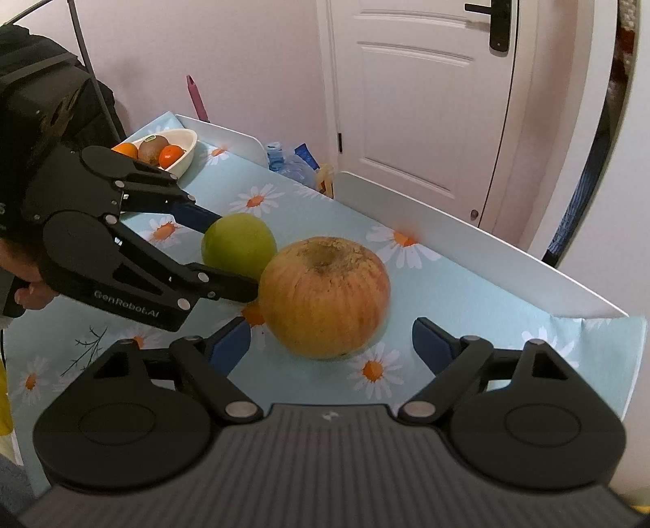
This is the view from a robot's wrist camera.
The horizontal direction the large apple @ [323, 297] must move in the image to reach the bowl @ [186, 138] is left.
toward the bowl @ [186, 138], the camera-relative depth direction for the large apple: farther
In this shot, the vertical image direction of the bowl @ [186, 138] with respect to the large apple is up.
